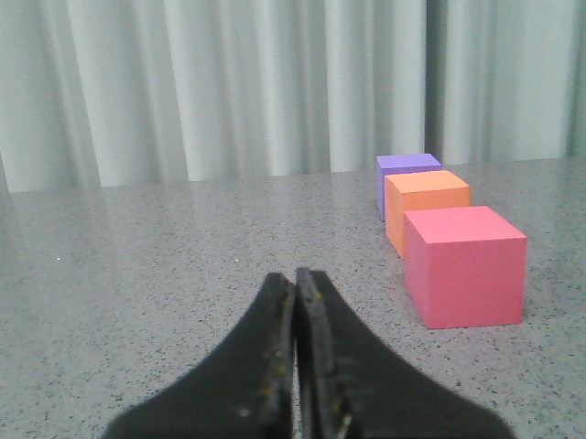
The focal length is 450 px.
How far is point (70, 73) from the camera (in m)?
0.700
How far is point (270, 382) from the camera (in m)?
0.068
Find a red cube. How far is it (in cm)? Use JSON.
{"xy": [464, 274], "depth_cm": 28.1}
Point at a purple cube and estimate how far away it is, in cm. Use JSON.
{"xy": [409, 164], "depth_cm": 47.4}
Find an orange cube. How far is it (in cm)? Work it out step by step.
Pixel: (432, 189)
Endpoints: (385, 224), (450, 172)
Apparent span = √((450 - 385)² + (224 - 172)²) = 83 px
Actual span ≈ 7.6 cm
Depth = focal length · actual span / apparent span = 450 · 7.6 / 83 = 41.2 cm
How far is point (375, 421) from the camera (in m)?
0.056
